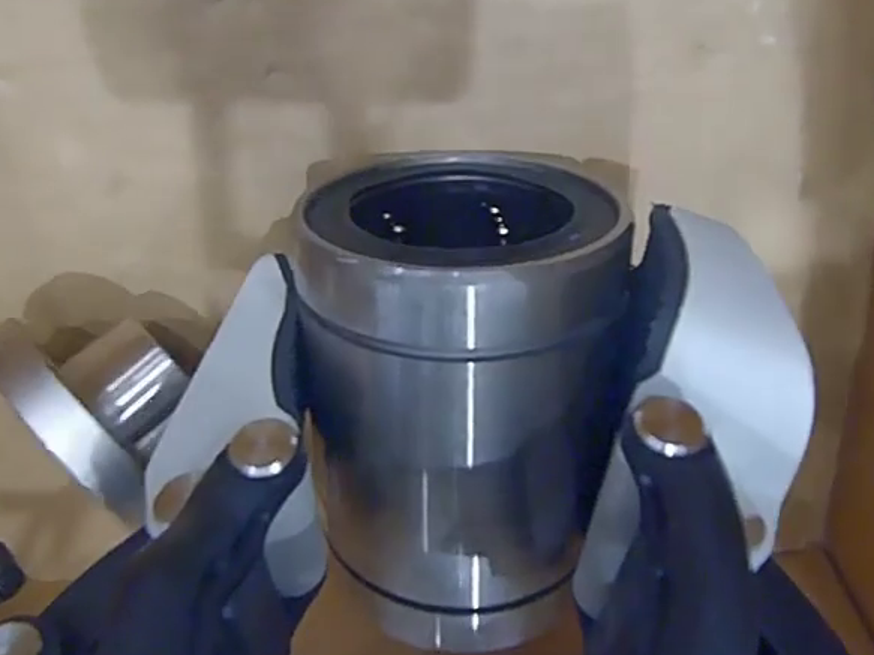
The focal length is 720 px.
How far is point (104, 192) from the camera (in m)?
0.14
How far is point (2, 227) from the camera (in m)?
0.14
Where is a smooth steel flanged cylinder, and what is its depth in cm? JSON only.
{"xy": [465, 285], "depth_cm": 8.6}
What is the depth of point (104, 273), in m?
0.15
